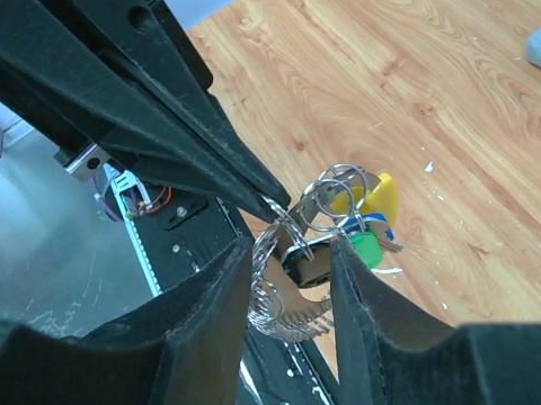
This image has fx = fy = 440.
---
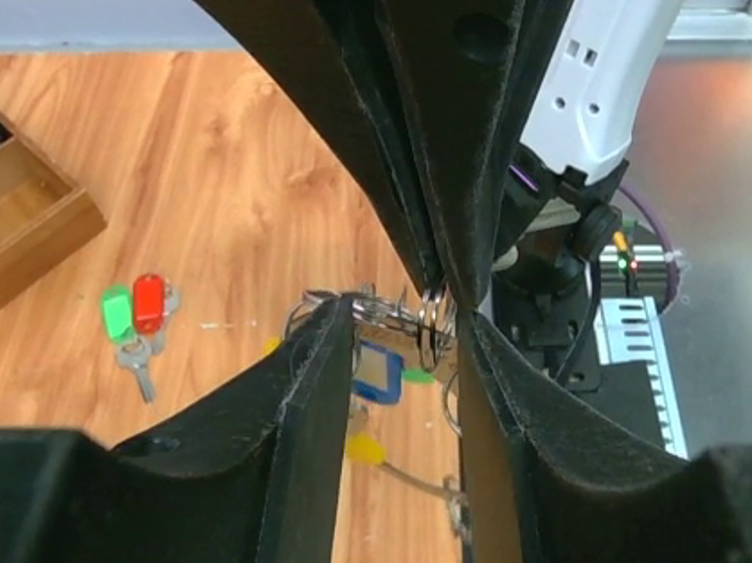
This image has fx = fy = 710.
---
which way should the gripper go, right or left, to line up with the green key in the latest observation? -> Left
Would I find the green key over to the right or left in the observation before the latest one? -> Right
